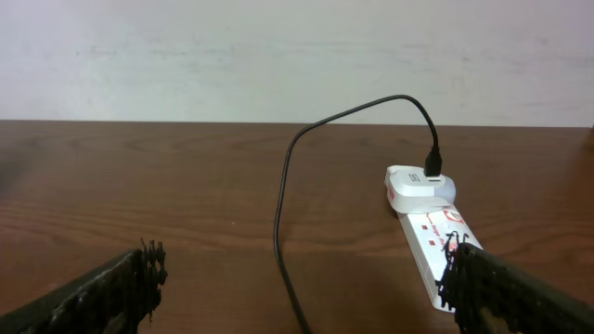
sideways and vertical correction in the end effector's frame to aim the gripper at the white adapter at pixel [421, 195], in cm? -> 13.7 cm right, then 9.3 cm down.
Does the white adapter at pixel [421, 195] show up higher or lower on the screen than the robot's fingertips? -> Higher.
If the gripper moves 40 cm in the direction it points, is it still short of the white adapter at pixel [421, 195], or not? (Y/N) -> N.
